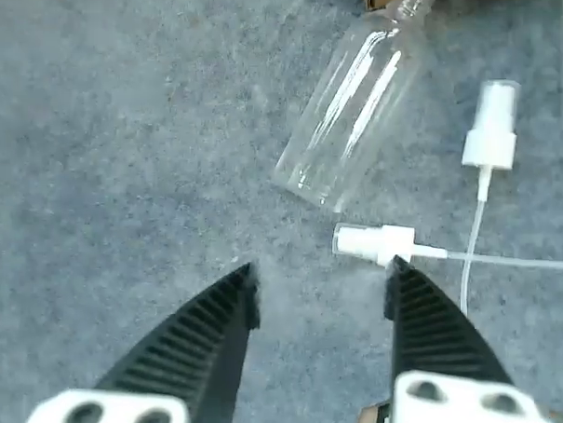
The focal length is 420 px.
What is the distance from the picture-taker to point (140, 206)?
0.854ft

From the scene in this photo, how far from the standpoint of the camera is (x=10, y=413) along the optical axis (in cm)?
30.8

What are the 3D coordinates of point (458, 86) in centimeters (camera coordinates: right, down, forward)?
(8.9, -6.3, 21.3)

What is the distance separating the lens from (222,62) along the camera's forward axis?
0.237m

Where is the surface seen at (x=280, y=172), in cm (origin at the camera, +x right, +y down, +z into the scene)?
(-0.1, -2.2, 23.8)

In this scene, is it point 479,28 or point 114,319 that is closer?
point 479,28

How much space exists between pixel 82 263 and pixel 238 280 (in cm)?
19.2

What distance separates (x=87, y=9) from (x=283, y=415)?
0.272 metres

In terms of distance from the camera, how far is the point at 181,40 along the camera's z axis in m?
0.240

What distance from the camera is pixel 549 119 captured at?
20.6cm

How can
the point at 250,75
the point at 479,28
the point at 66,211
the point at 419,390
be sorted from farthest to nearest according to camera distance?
the point at 66,211 → the point at 250,75 → the point at 479,28 → the point at 419,390

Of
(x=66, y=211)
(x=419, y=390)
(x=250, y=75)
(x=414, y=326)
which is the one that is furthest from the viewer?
(x=66, y=211)

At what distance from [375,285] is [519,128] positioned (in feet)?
0.357

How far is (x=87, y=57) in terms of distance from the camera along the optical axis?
0.835 ft

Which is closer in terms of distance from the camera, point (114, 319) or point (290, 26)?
point (290, 26)

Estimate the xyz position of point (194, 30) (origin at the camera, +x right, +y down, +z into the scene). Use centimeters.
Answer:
(-4.9, -10.2, 23.8)

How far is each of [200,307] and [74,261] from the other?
0.202 meters

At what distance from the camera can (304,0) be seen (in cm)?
22.3

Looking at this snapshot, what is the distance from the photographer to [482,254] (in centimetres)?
22.1

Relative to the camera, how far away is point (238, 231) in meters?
0.248

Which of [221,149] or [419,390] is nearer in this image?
[419,390]

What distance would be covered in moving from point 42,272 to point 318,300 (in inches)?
7.34

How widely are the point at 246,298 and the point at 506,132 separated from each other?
0.496ft
